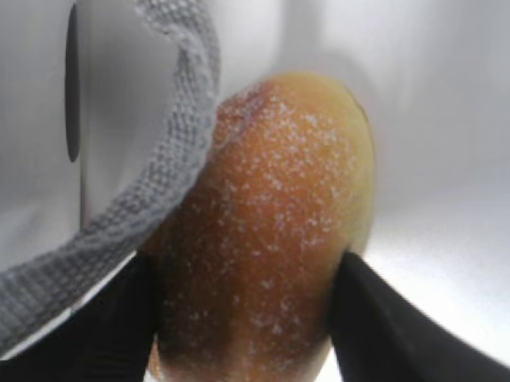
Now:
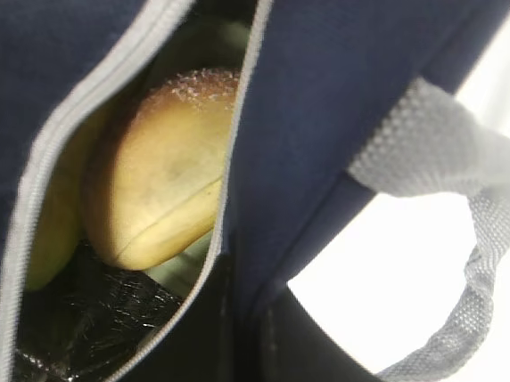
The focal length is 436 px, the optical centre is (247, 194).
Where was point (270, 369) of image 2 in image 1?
on the gripper
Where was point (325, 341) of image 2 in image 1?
on the gripper
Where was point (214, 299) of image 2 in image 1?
on the gripper
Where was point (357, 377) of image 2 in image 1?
on the gripper
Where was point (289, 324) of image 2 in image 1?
on the gripper
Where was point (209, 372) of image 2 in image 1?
on the gripper
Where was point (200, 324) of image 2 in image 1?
on the gripper
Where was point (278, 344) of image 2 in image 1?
on the gripper
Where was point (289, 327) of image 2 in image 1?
on the gripper
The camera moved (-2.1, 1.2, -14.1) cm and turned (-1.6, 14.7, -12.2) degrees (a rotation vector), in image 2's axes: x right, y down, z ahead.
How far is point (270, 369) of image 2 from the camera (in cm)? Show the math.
In image 1: it moves with the camera, so can't triangulate
Depth by eye: about 7.0 cm
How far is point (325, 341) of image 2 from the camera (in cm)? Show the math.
In image 1: it moves with the camera, so can't triangulate
Depth by eye: about 7.8 cm
